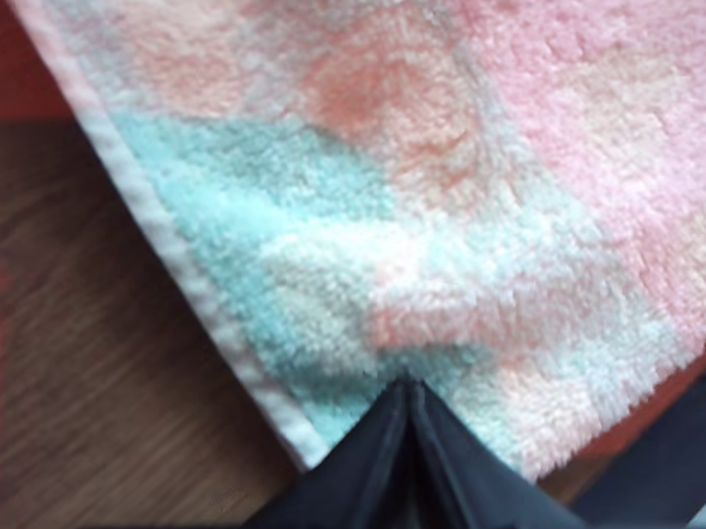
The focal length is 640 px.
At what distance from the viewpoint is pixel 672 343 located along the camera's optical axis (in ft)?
0.449

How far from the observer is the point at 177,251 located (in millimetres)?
124

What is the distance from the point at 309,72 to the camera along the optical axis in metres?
0.137

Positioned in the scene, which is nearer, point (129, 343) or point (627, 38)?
point (129, 343)

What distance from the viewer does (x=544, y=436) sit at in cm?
12.9

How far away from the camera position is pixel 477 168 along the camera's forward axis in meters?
0.139

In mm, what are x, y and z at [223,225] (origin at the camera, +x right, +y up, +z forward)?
(-25, 8, 127)

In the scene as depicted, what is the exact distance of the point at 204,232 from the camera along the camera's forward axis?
0.125 m

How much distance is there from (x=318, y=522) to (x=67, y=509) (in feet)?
0.220

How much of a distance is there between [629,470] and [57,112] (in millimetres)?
146

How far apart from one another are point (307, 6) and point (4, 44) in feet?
0.204

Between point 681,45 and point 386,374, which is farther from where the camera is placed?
point 681,45

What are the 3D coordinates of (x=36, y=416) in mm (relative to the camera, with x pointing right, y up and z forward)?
(-60, -29, 126)

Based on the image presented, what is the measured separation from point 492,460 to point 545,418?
0.129 feet

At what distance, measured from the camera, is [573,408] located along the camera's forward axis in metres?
0.131

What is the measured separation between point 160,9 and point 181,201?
41 millimetres

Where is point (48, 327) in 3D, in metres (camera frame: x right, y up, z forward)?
(-0.059, -0.012, 0.128)

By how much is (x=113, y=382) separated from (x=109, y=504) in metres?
0.023

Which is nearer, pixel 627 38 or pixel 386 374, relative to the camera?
pixel 386 374

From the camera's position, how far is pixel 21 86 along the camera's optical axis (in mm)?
134

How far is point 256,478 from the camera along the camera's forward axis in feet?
0.425
